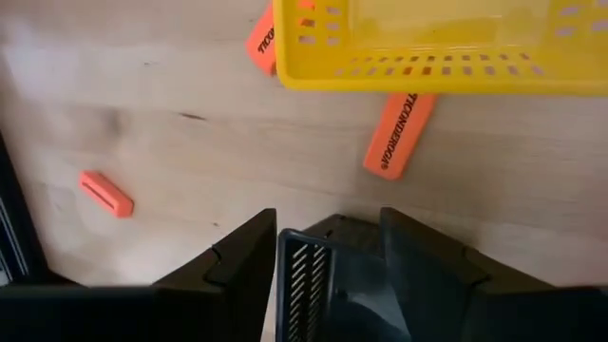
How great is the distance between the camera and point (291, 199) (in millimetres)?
216

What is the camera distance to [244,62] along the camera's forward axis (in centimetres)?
19.7

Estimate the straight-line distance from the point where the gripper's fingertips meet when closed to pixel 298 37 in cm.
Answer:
7.7

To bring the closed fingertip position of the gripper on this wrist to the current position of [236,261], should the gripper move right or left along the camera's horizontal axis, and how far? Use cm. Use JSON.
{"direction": "left", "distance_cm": 2.5}

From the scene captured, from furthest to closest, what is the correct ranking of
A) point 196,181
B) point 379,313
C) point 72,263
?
point 72,263 → point 196,181 → point 379,313

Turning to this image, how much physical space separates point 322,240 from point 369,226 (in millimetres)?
41

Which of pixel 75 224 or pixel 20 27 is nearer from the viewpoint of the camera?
pixel 20 27

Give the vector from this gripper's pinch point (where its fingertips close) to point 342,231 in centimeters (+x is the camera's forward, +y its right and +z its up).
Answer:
(6.5, 1.2, -1.6)

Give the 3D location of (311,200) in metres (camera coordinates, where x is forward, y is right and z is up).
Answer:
(0.210, 0.006, -0.021)

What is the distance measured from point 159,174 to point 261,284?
216 millimetres

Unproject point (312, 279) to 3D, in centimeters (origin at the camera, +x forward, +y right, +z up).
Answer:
(19.3, 0.6, -6.9)

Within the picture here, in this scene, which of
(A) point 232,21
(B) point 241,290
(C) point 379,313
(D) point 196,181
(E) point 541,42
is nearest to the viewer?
(B) point 241,290

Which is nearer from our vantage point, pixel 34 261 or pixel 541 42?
pixel 541 42

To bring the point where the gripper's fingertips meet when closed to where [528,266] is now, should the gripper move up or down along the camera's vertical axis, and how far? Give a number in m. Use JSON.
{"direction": "down", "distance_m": 0.034}

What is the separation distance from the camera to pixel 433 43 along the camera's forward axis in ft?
0.490

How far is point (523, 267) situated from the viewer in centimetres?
16.8

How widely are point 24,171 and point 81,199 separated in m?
0.097

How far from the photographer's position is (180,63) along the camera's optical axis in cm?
21.7

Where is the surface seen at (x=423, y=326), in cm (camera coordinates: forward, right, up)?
(7.7, 3.0, -3.9)

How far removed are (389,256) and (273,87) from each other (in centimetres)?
13.4

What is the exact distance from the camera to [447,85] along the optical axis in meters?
0.104

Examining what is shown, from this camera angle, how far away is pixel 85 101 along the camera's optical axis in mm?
273

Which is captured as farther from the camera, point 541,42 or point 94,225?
point 94,225

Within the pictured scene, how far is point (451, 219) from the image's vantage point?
17.5 cm

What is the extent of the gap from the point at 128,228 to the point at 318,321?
213 millimetres

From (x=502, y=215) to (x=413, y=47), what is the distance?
0.100m

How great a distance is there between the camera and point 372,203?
7.57 inches
